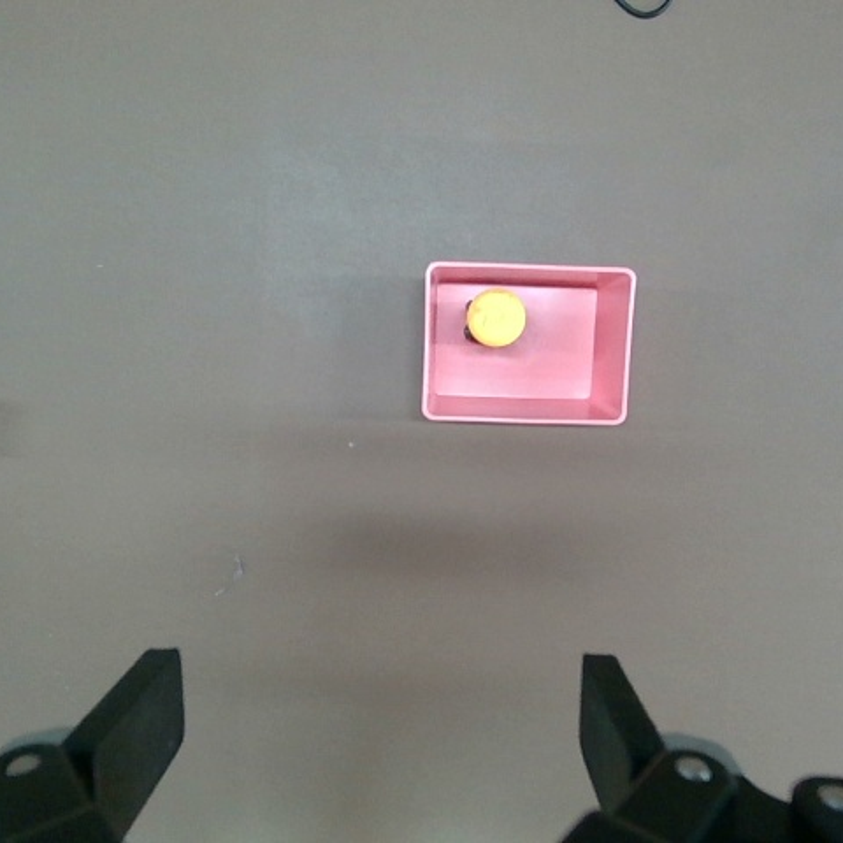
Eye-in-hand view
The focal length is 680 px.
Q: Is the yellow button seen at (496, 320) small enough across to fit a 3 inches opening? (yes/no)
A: yes
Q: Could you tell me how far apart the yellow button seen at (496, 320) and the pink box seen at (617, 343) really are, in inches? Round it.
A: 4 inches
